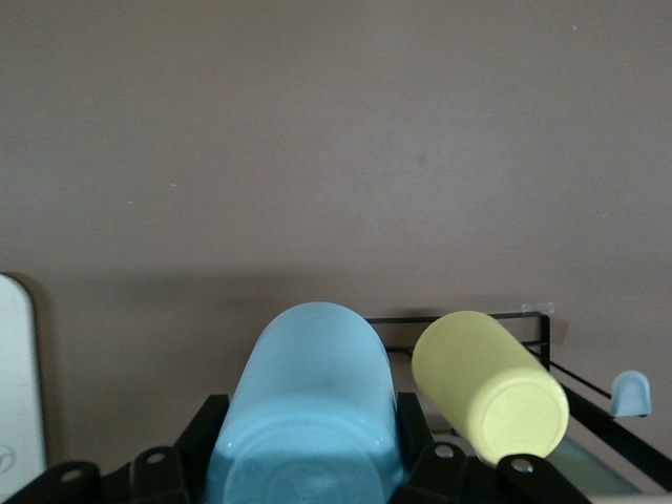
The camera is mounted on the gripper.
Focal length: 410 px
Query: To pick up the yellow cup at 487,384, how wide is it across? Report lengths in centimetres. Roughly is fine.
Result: 6 cm
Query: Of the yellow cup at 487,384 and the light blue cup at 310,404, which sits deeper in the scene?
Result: the yellow cup
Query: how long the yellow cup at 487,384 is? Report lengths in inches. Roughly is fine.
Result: 4 in
